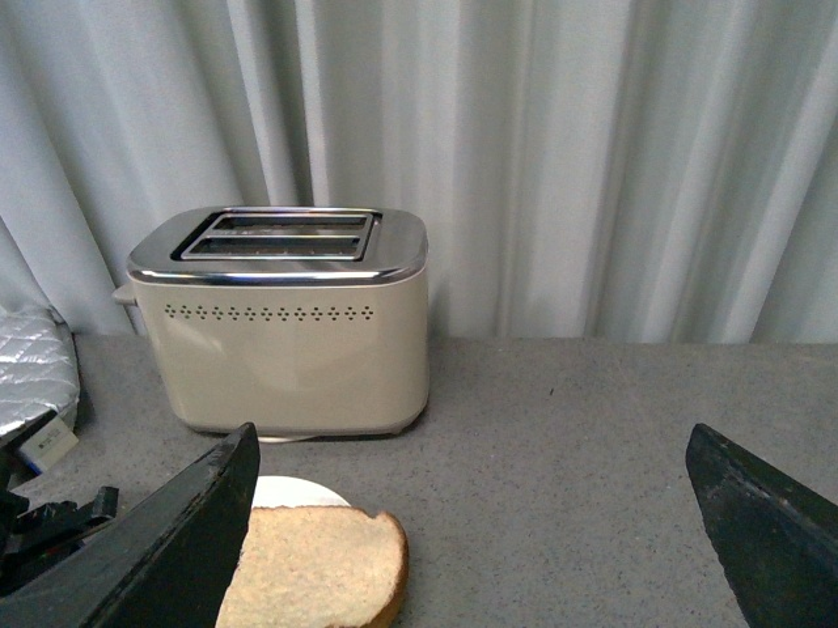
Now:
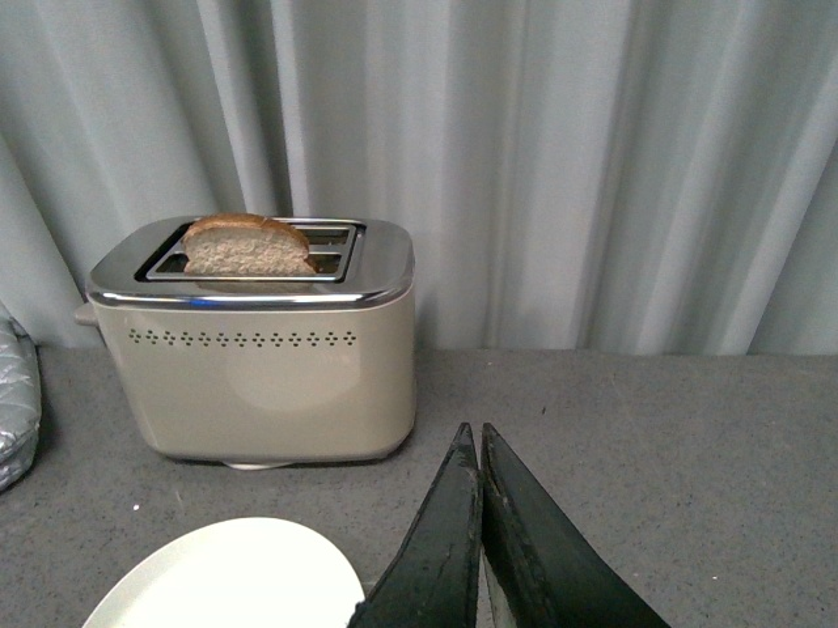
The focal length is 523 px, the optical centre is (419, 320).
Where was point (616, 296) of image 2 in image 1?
[622, 286]
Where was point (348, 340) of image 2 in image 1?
[366, 315]
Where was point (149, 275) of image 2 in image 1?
[184, 255]
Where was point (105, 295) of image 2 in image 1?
[144, 272]
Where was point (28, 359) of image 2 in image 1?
[66, 342]
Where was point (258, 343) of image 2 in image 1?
[283, 317]
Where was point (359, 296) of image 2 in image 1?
[376, 273]
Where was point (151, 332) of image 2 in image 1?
[185, 307]
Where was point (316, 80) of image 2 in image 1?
[336, 80]
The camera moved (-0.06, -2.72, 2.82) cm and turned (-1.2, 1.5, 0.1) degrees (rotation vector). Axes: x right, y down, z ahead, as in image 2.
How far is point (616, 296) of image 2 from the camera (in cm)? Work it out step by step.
Same point in image 1: (622, 286)
Lens distortion: small
With the camera's turn undone = (622, 286) rotated by (1.2, -1.5, -0.1) degrees = (607, 275)
Disparity in y = 275 - 296 = -21 px
Pixels from centre = 275 - 320 = -45 px
Depth = (focal length × move down - pixels from centre × move ahead) / disparity = (523 × (-2.72) - (-45) × 2.82) / (-21) = (-1422.56 - (-126.9)) / (-21) = -1295.66 / (-21) = 61.7 cm
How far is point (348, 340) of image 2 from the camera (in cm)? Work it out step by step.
Same point in image 1: (366, 315)
Lens distortion: small
With the camera's turn undone = (366, 315) rotated by (1.2, -1.5, -0.1) degrees = (352, 304)
Disparity in y = 304 - 340 = -36 px
Pixels from centre = 304 - 320 = -16 px
Depth = (focal length × move down - pixels from centre × move ahead) / disparity = (523 × (-2.72) - (-16) × 2.82) / (-36) = (-1422.56 - (-45.12)) / (-36) = -1377.44 / (-36) = 38.3 cm
